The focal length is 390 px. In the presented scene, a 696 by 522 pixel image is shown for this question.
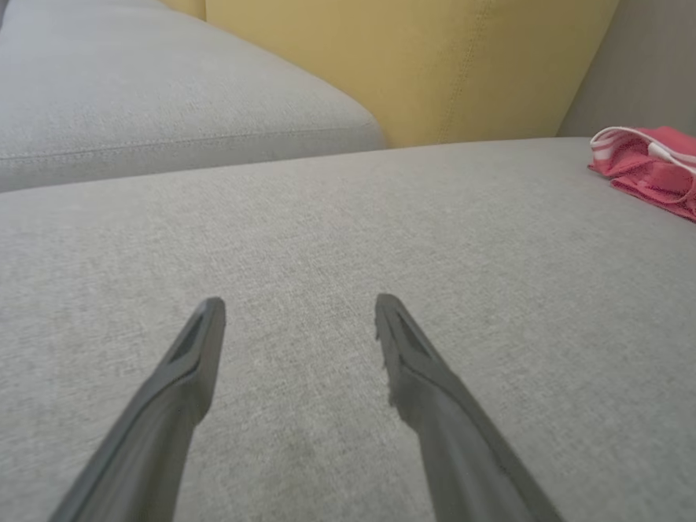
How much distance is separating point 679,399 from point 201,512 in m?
0.18

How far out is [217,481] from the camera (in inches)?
4.01

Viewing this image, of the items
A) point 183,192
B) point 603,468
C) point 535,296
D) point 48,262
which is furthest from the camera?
point 183,192

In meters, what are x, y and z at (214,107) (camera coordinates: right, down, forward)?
(-0.165, -0.191, 0.463)

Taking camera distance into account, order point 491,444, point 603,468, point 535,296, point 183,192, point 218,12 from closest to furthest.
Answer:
point 491,444 → point 603,468 → point 535,296 → point 183,192 → point 218,12

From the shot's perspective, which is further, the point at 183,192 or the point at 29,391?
the point at 183,192

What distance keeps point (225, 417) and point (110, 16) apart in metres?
1.12

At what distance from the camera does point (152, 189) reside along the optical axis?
0.24 metres

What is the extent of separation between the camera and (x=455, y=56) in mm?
544

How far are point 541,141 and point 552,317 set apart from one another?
35.5 cm

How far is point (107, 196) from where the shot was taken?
22.3 cm

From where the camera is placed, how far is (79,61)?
1.649 ft

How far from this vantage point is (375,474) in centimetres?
11.3

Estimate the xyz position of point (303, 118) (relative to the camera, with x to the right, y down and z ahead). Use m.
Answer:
(-0.060, -0.190, 0.512)

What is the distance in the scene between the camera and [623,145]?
0.35m

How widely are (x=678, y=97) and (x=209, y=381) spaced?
2.628ft

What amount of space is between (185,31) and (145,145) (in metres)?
0.55

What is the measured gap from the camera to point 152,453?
0.06m

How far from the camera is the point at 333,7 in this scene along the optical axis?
0.70m

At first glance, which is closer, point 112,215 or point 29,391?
point 29,391

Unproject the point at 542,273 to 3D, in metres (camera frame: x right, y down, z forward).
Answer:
(0.101, 0.007, 0.213)

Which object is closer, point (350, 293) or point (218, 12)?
point (350, 293)

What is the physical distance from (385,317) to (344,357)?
5.5 cm
